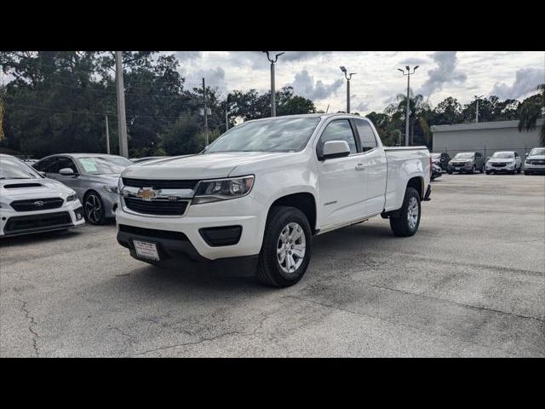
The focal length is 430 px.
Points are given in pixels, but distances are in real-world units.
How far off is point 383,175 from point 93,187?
5878 millimetres

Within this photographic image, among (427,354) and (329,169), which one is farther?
(329,169)

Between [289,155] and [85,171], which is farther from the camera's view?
[85,171]

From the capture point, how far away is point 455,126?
143ft

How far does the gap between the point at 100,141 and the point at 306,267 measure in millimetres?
49990

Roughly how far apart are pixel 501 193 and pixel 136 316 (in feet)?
47.7

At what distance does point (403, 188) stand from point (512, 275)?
2.33m

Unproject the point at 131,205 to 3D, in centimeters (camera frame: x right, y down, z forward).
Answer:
(-151, 1, 466)

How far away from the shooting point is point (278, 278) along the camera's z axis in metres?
4.45

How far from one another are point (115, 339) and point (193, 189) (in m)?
1.49

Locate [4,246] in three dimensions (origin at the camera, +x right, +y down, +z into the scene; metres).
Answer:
(-4.33, 0.68, 7.02)

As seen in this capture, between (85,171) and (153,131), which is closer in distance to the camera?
(85,171)

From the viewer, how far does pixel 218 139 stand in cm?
616

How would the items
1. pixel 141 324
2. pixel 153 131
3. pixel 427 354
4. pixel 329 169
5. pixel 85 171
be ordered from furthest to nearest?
pixel 153 131 > pixel 85 171 > pixel 329 169 > pixel 141 324 > pixel 427 354

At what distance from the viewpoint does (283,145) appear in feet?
17.1

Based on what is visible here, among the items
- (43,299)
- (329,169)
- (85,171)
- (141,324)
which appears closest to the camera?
(141,324)

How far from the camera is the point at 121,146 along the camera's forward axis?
1592 centimetres

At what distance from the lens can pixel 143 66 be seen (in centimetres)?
5819

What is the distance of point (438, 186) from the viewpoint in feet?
62.2

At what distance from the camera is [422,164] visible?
762 centimetres

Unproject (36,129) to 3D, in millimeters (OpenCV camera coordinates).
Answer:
(-26324, -8395, 48375)

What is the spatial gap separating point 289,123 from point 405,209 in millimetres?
2655

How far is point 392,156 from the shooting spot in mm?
6777
